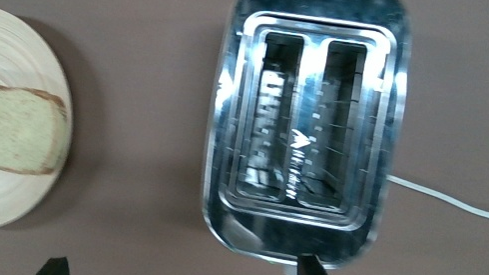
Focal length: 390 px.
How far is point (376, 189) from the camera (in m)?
0.329
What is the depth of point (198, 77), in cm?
51.5
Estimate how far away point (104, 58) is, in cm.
52.9
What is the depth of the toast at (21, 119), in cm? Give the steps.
True span ≈ 11.1 cm
Opposite edges: (13, 172), (26, 88)
Apparent span = √((26 − 13)² + (172 − 88)²) = 85 px
Depth = focal length × true span ÷ apparent span = 390 × 11.1 ÷ 85 = 50.9 cm
